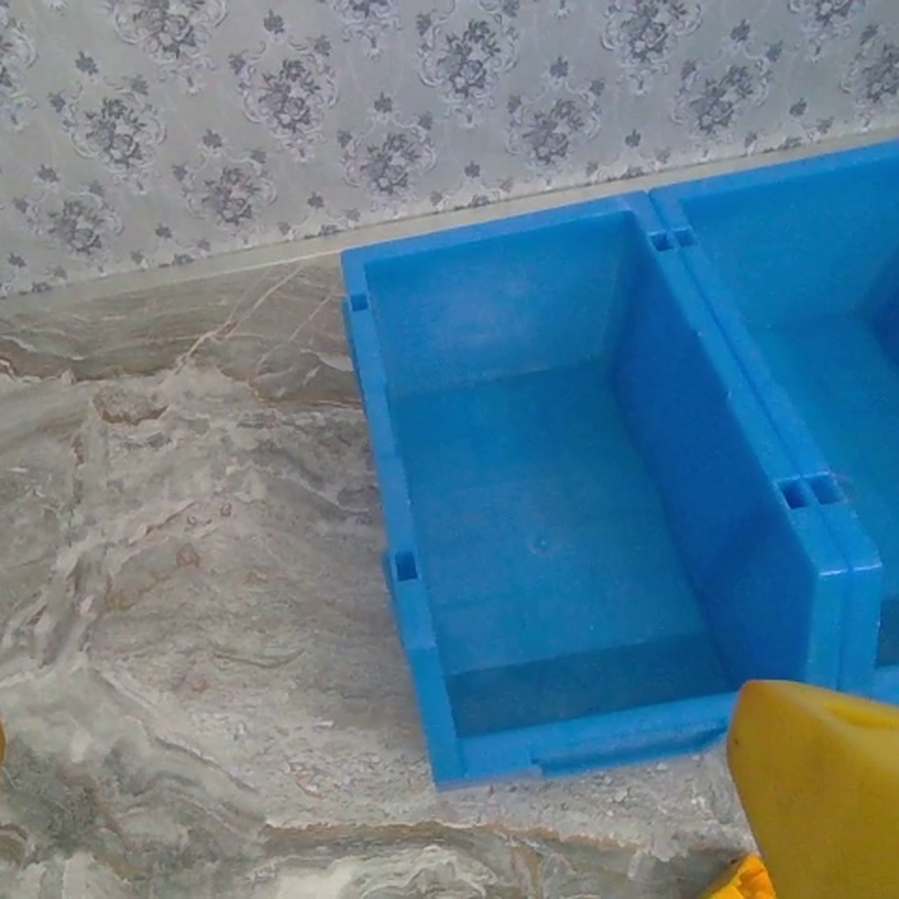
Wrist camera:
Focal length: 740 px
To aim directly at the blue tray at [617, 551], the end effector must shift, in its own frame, down.
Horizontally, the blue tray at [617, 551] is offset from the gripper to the right.
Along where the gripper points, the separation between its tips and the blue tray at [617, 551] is 25 cm.
